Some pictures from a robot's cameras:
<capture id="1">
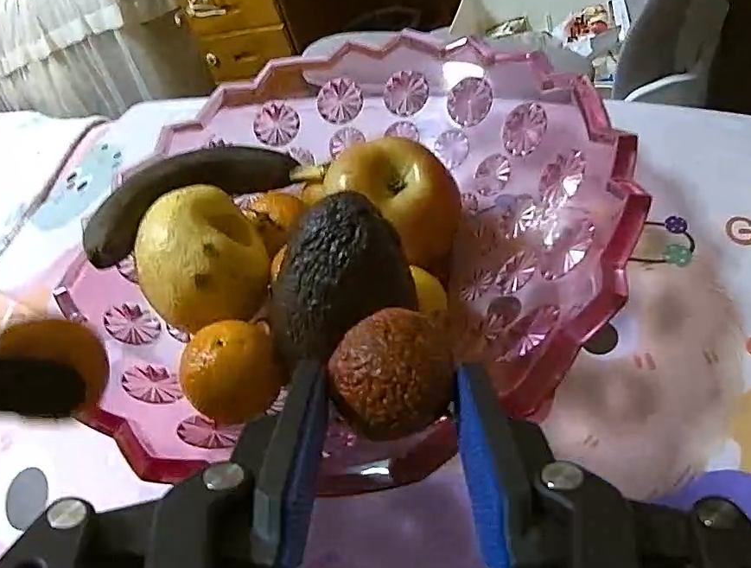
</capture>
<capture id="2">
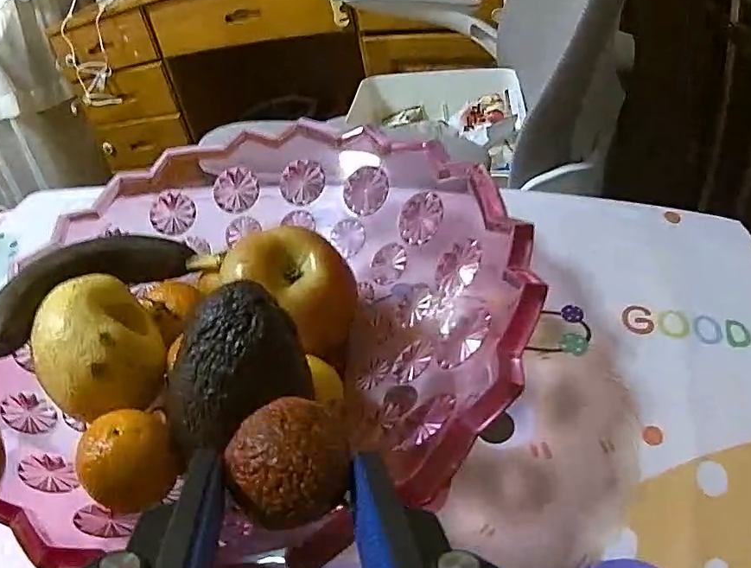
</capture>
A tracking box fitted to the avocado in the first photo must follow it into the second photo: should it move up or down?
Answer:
Down.
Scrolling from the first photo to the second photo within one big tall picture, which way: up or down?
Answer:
Up.
